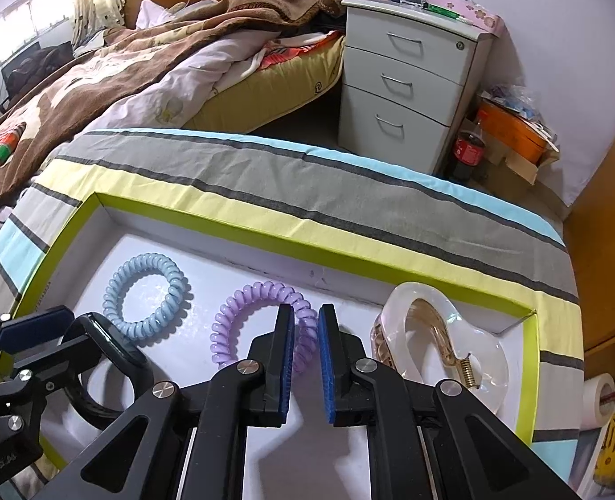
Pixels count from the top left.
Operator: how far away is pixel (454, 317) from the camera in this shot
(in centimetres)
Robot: 10.0
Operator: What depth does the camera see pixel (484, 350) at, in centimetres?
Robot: 8.5
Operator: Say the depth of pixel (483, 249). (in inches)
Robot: 6.2
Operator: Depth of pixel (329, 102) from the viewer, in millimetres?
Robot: 915
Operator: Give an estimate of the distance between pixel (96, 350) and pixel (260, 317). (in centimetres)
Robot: 9.0
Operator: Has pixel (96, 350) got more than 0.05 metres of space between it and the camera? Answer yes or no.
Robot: yes
